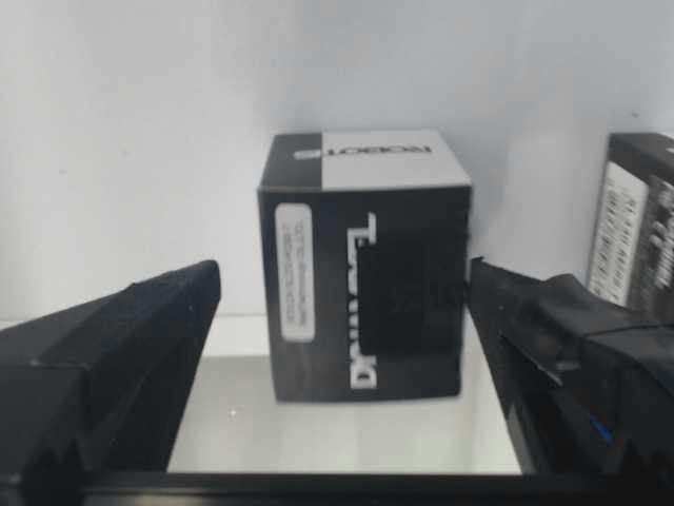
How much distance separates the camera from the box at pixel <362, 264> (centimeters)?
15.8cm

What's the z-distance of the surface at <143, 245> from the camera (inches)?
8.4in

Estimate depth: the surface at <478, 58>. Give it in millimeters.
190mm

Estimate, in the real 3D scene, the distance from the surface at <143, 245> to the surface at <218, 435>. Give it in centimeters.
13.8cm

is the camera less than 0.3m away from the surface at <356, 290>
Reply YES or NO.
YES

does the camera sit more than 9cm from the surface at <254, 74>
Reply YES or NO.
YES

